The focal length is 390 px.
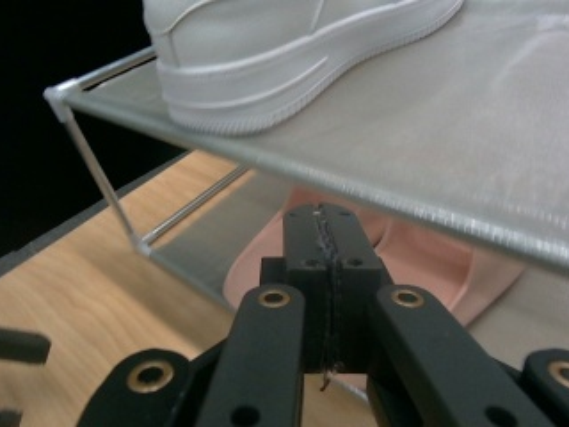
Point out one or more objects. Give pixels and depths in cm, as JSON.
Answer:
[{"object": "top shelf", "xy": [477, 134], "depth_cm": 17.9}]

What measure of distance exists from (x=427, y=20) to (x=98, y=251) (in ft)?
1.346

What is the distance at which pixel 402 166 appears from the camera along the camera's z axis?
0.167 meters

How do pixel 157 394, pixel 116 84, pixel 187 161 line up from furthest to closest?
pixel 187 161 → pixel 116 84 → pixel 157 394

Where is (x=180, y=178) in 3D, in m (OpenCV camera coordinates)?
(-0.145, -0.048, 0.540)

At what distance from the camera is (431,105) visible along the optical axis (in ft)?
0.675

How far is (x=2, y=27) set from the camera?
0.868 metres

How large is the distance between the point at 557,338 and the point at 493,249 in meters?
0.216

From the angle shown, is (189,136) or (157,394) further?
(189,136)

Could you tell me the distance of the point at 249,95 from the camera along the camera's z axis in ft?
0.631

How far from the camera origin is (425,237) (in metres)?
0.344

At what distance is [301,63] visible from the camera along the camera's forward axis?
20.5 centimetres

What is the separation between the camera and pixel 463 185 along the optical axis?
0.494 feet

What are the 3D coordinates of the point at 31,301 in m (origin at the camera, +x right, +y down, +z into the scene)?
(-0.270, 0.094, 0.409)

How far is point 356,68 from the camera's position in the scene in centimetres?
25.8

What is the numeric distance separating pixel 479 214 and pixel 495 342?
0.198 meters

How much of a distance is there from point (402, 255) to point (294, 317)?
0.279m

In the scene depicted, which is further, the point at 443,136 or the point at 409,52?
the point at 409,52
